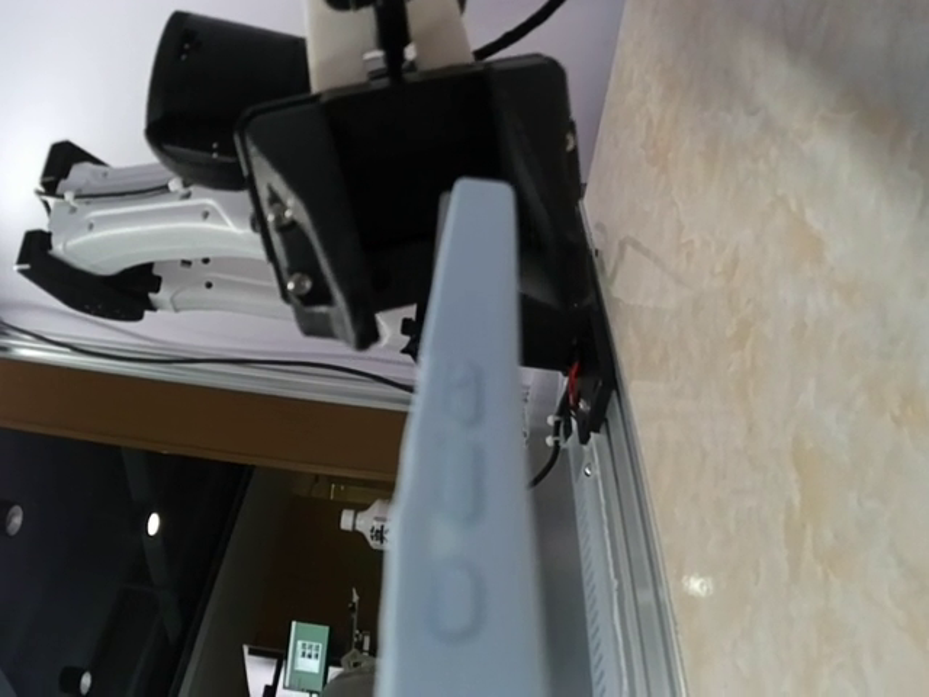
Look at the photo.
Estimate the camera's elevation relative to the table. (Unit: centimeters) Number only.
13
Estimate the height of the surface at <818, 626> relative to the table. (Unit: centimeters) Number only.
0
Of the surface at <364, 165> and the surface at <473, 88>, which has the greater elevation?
surface at <364, 165>
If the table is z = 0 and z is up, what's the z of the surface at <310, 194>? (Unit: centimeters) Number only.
16
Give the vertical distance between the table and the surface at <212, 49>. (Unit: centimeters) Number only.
23
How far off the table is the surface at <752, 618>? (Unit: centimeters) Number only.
0
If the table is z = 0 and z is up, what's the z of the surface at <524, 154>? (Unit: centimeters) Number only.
11
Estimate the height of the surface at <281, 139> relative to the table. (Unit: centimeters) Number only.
17
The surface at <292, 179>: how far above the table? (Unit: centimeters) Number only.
17
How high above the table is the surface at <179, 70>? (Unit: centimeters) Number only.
24
